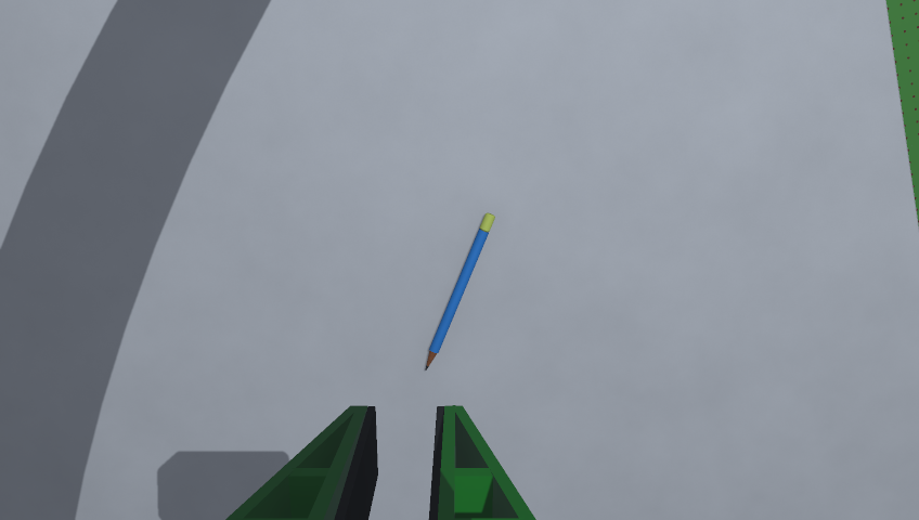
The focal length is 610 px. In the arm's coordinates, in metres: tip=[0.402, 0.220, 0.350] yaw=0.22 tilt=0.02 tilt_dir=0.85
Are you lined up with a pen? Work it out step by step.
Pen: at (461, 286)
Going straight down, the gripper lands at: (435, 210)
Offset right in the picture ≈ 0.016 m
Offset up in the picture ≈ -0.051 m
Picture right, in the arm's axes = (cos(yaw), sin(yaw)) = (cos(0.22), sin(0.22)) = (0.976, 0.218)
Picture up, in the arm's axes = (-sin(yaw), cos(yaw)) = (-0.218, 0.976)
Move = offset right · picture right + offset up · picture up = 0.016 · (0.976, 0.218) + (-0.051) · (-0.218, 0.976) = (0.027, -0.046) m
Target = tip + move = (0.402, 0.220) + (0.027, -0.046) = (0.429, 0.174) m
Distance to move = √(0.027² + (-0.046)²) = 0.053 m
Lined up (within 0.02 m)? 0.053 ≥ 0.02, so no
